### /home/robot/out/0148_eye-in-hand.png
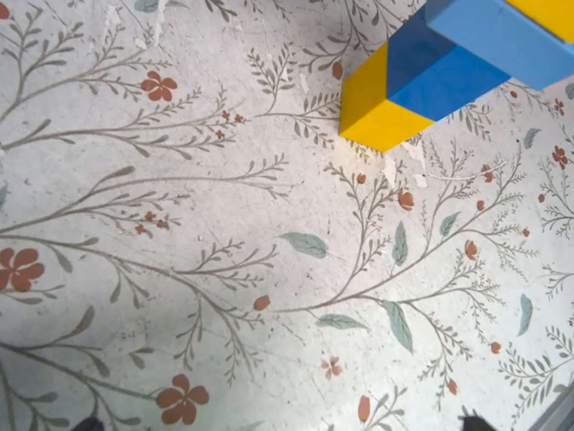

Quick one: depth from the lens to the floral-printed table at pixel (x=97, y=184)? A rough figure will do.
~142 mm
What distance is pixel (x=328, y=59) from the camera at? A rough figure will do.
~212 mm
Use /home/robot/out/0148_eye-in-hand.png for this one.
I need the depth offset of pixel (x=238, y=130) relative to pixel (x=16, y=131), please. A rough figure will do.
~42 mm
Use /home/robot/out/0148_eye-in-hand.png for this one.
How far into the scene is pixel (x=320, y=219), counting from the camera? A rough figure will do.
~187 mm
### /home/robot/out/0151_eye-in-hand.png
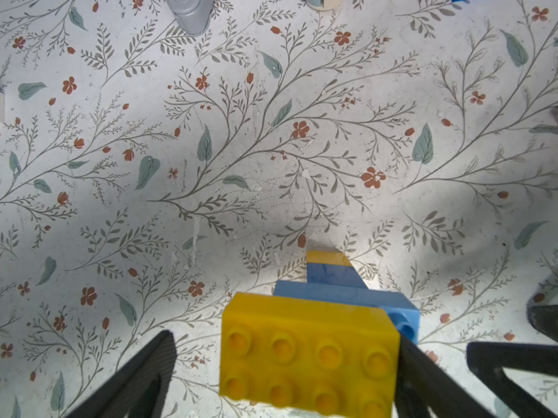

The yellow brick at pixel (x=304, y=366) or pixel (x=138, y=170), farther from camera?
pixel (x=138, y=170)
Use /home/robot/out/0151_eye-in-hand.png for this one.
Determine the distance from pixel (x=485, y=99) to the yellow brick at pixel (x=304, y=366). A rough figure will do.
~250 mm
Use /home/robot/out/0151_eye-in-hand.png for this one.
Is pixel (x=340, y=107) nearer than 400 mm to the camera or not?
yes
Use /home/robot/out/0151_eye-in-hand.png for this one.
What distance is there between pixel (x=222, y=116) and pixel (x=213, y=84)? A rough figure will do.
~32 mm
